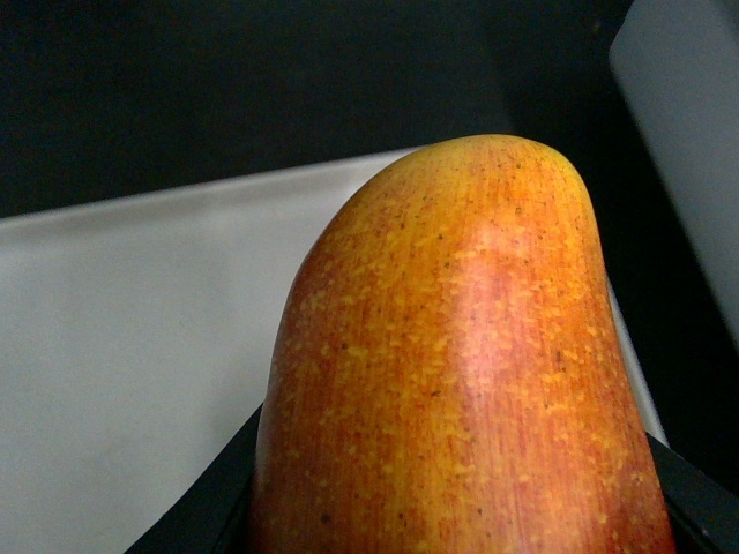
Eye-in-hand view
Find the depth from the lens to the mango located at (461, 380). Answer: 5.7 centimeters
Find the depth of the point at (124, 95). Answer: 24.1 centimeters
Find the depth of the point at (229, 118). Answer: 23.4 centimeters
